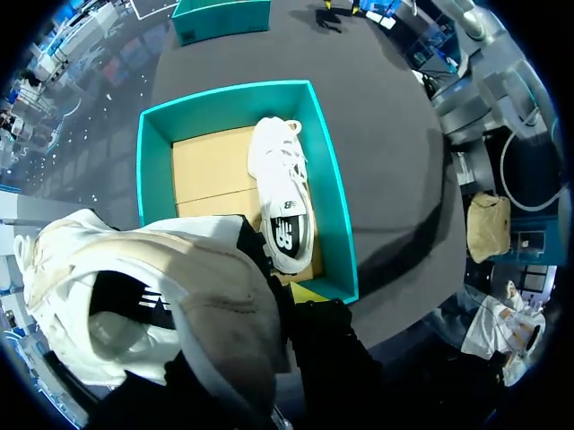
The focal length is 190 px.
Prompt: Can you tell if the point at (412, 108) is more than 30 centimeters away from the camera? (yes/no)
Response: Yes.

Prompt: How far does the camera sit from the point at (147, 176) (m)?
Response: Approx. 0.253 meters.

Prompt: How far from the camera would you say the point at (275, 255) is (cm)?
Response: Approx. 27.4 centimeters.

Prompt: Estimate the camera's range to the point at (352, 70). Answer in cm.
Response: Approx. 44.0 centimeters.

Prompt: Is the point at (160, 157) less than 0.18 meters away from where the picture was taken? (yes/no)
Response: No.

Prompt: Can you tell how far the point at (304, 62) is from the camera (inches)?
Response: Approx. 16.5 inches.

